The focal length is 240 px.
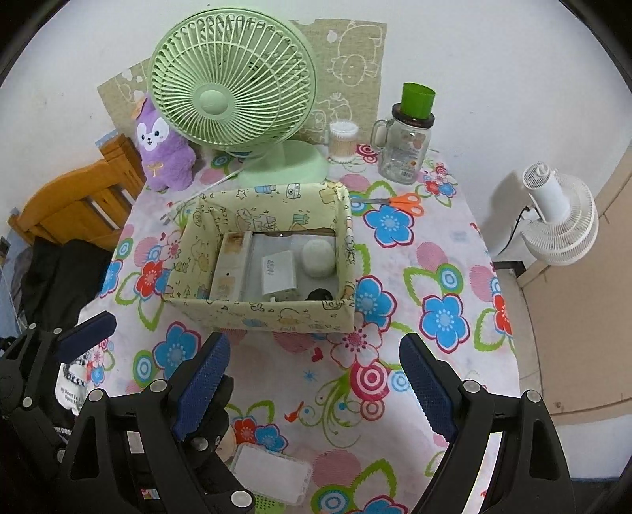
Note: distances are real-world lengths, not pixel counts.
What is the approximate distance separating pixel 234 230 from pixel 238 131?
147 millimetres

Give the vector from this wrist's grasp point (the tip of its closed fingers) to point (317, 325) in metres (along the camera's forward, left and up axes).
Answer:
(0.121, -0.003, -0.021)

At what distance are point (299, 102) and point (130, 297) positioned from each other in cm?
39.3

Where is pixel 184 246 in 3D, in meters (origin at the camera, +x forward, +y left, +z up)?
(0.255, 0.151, 0.028)

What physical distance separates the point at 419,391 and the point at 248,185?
0.419 m

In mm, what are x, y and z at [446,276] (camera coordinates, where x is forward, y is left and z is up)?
(325, -199, -9)

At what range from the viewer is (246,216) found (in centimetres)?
31.4

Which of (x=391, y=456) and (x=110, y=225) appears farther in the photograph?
(x=110, y=225)

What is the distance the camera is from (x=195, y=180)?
1.484 feet

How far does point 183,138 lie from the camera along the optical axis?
37.6cm

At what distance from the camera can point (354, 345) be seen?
0.946 ft

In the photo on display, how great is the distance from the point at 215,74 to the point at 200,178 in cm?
31.6

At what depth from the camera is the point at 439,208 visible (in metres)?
0.388

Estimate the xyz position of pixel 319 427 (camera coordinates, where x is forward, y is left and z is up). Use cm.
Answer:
(24.3, -0.7, -18.4)

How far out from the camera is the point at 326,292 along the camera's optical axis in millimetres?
310

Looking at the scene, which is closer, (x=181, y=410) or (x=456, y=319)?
(x=181, y=410)

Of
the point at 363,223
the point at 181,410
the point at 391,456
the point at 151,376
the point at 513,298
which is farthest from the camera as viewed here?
the point at 513,298

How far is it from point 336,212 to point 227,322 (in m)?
0.190

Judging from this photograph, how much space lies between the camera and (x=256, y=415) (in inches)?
9.87

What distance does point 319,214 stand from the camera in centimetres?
31.6

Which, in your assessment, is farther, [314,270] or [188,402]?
[314,270]

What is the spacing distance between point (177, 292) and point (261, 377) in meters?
0.142

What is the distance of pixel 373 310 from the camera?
308 millimetres

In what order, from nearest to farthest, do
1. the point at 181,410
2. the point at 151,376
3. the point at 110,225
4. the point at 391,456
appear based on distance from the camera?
the point at 181,410 → the point at 391,456 → the point at 151,376 → the point at 110,225

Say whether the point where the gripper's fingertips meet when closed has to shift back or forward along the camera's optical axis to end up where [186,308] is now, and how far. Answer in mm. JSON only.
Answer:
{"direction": "forward", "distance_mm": 100}

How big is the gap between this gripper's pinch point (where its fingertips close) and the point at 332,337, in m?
0.174

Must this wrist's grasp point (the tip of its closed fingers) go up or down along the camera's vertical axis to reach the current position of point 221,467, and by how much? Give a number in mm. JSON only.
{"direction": "down", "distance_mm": 40}
